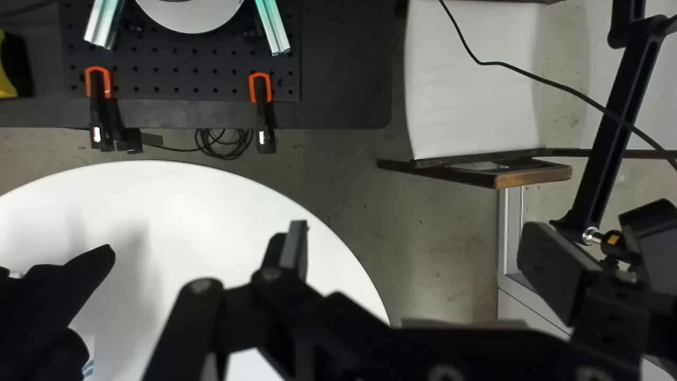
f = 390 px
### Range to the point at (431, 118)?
I'd say 100.3 cm.

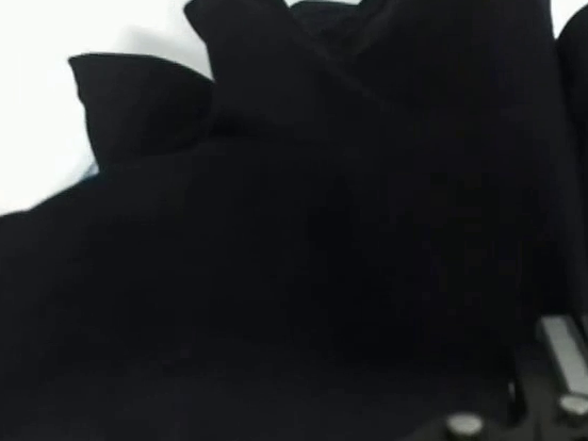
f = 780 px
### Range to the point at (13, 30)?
I'd say 55.5 cm.

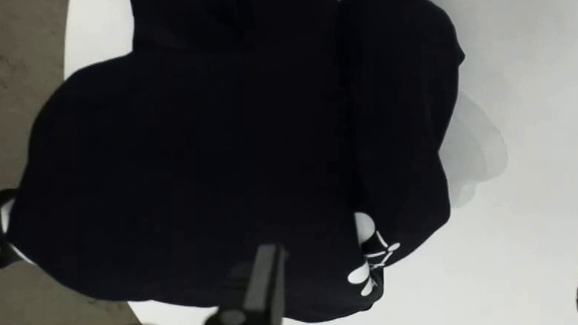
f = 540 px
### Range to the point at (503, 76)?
I'd say 48.9 cm.

